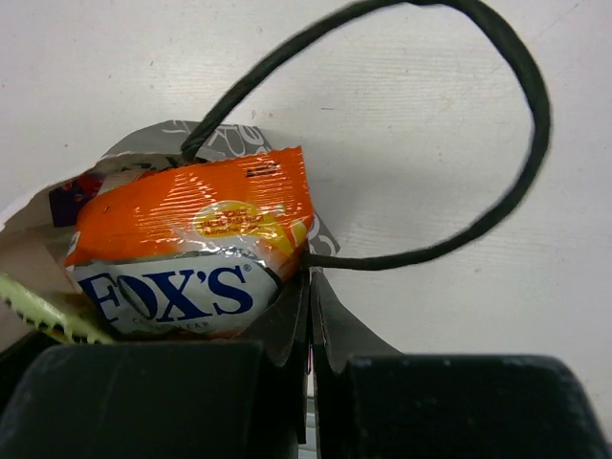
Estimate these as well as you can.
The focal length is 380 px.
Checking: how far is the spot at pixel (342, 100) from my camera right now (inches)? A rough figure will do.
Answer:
The camera is 12 inches from the spot at pixel (342, 100).
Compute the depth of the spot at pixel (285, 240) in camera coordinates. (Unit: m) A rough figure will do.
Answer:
It's 0.12 metres away.
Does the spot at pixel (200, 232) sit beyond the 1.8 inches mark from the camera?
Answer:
Yes
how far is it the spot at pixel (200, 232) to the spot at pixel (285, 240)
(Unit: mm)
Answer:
It's about 26 millimetres.
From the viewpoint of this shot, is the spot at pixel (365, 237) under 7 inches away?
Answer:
No
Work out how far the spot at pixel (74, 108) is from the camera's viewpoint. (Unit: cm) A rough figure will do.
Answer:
Estimated at 35 centimetres.
